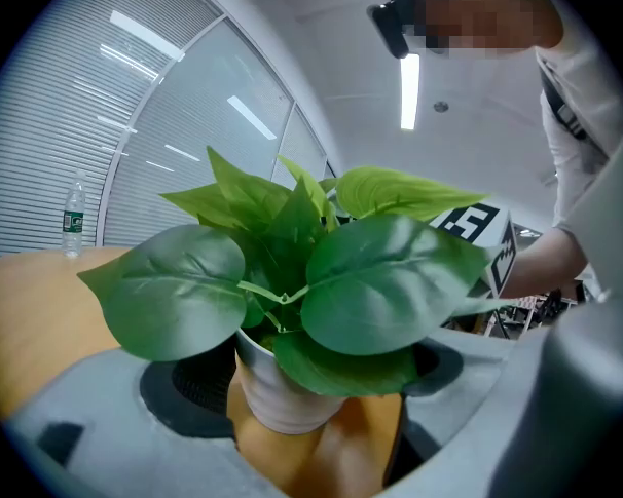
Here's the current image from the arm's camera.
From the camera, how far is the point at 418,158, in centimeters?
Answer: 242.3 cm
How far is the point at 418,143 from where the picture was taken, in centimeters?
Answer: 217.0 cm
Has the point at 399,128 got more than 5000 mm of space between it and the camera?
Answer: no
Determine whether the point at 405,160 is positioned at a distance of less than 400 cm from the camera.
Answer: yes
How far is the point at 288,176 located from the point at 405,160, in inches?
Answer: 103.7 in
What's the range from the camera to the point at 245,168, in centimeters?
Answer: 104.4 cm
